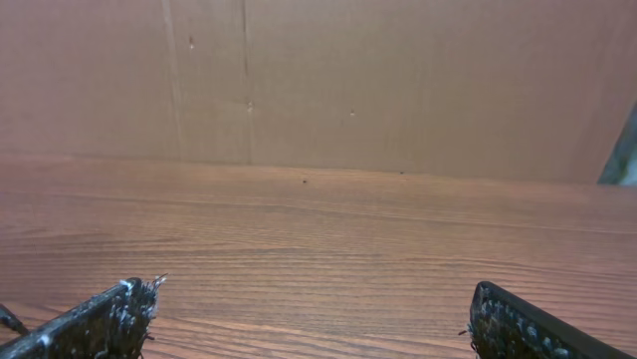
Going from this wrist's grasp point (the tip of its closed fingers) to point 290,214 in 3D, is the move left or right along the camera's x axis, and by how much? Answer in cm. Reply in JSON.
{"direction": "left", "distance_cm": 3.8}

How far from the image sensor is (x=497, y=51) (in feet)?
1.73

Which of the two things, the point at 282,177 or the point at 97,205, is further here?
the point at 282,177

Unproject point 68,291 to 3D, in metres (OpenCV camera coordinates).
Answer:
(-0.261, 0.120, 0.337)

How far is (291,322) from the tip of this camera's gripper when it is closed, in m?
0.24

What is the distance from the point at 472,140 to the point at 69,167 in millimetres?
770

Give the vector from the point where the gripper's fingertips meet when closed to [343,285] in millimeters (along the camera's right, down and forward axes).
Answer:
(31, 83, 259)

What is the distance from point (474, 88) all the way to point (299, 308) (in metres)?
0.47

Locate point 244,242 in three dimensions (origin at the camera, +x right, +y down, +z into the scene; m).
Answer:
(-0.092, 0.084, 0.418)

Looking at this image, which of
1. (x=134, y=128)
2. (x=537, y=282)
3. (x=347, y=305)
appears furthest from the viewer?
(x=134, y=128)

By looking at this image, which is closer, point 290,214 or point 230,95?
point 290,214

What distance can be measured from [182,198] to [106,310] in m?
0.48

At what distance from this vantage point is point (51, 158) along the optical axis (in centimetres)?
66.2

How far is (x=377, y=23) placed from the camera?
0.53 meters

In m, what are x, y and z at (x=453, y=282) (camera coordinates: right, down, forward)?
(0.155, 0.118, 0.362)

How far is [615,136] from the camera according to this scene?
0.57 m

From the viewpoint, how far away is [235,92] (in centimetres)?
59.6

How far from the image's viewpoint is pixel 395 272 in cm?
37.4

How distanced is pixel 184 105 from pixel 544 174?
0.70 meters

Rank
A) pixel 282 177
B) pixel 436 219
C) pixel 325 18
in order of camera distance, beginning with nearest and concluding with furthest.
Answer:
pixel 436 219 → pixel 325 18 → pixel 282 177

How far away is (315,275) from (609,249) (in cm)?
39.2

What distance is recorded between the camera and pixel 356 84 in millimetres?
572

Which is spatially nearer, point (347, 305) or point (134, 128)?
point (347, 305)

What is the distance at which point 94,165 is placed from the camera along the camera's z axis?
2.081 ft

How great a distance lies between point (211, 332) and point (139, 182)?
0.37 metres

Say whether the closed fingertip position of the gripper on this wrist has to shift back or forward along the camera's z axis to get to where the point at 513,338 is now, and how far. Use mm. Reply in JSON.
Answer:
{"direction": "back", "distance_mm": 19}

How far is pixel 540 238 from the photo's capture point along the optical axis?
439mm
